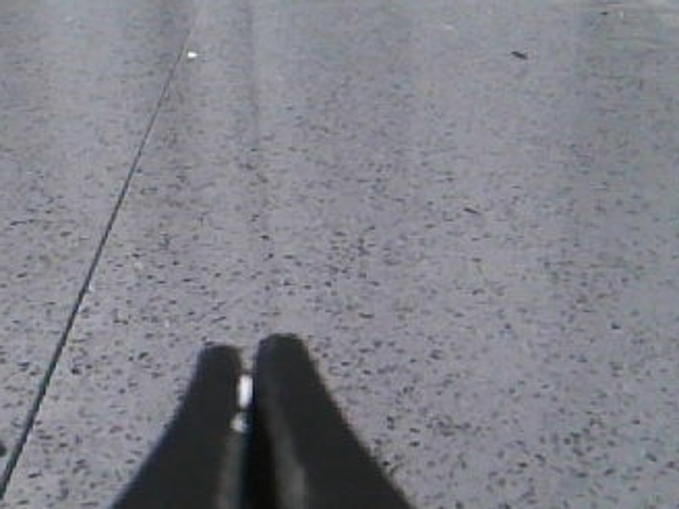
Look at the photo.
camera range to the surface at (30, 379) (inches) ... 10.5
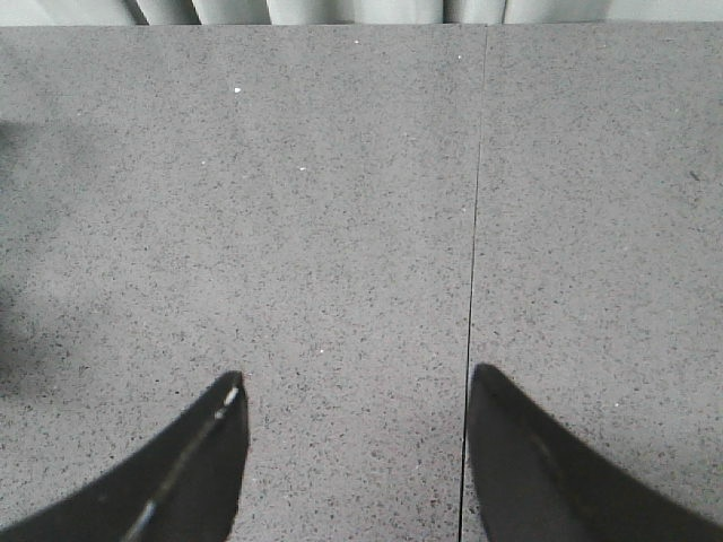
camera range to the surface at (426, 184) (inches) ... 18.6
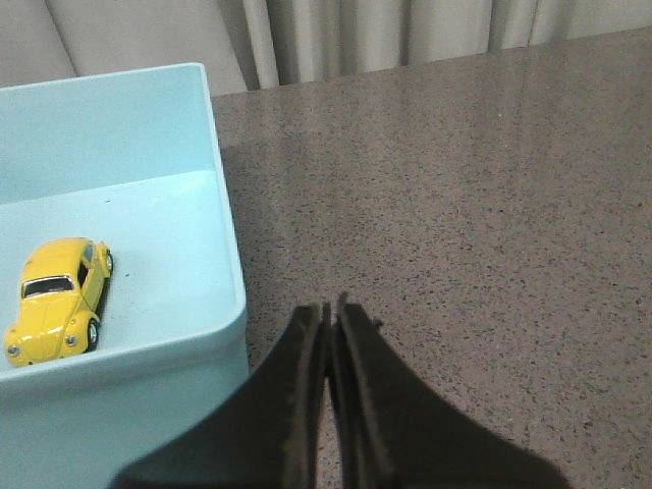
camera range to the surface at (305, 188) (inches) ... 17.8
